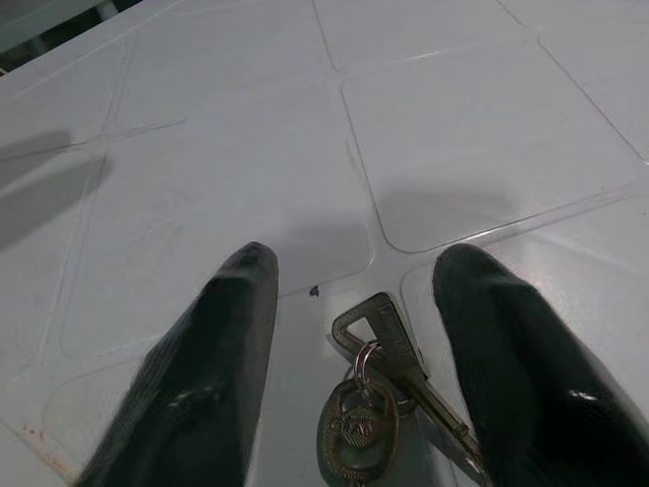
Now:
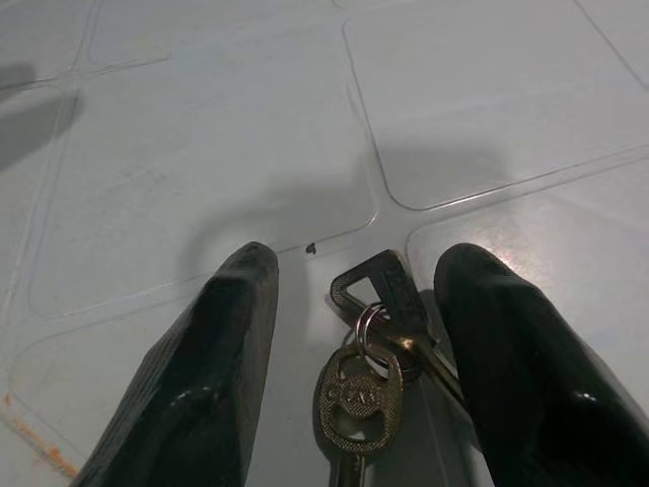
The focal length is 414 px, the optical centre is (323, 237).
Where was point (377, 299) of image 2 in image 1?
[374, 338]
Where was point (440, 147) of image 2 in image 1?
[432, 194]
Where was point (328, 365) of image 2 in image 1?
[330, 399]
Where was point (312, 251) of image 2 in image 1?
[315, 293]
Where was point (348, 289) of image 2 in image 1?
[348, 328]
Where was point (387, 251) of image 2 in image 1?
[382, 292]
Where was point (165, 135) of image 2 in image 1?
[183, 190]
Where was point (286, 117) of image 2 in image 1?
[291, 170]
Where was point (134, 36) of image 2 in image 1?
[156, 101]
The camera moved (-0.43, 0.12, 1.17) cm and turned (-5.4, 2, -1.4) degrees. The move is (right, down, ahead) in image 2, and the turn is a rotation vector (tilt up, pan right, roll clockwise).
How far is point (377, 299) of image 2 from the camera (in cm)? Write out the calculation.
Match in image 1: (374, 338)
Lens distortion: small
Without the rotation = (374, 338) rotated by (5.4, -2, 1.4) degrees = (357, 298)
Parallax in x = 357 - 377 = -20 px
Pixels from centre = 357 - 323 = 34 px
Depth = (focal length · move right - pixels from centre · move ahead) / parallax = (414 · (-0.43) - 34 · 1.17) / (-20) = (-178.02 - 39.78) / (-20) = -217.8 / (-20) = 10.9 cm
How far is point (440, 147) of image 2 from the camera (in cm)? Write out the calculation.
Match in image 1: (432, 194)
Lens distortion: small
Without the rotation = (432, 194) rotated by (5.4, -2, 1.4) degrees = (420, 157)
Parallax in x = 420 - 440 = -20 px
Pixels from centre = 420 - 323 = 97 px
Depth = (focal length · move right - pixels from centre · move ahead) / parallax = (414 · (-0.43) - 97 · 1.17) / (-20) = (-178.02 - 113.49) / (-20) = -291.51 / (-20) = 14.6 cm
